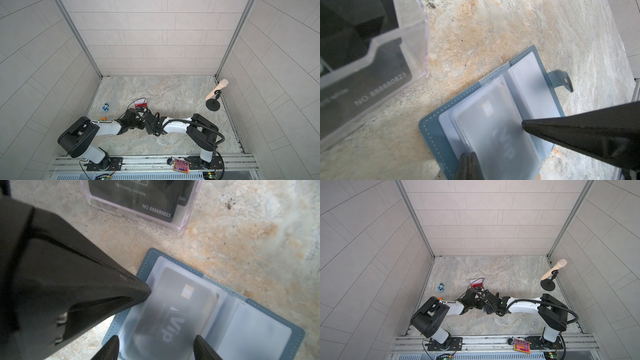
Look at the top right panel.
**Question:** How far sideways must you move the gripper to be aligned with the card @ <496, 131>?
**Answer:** 2.5 centimetres to the right.

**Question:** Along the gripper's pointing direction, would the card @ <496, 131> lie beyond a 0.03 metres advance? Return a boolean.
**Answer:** False

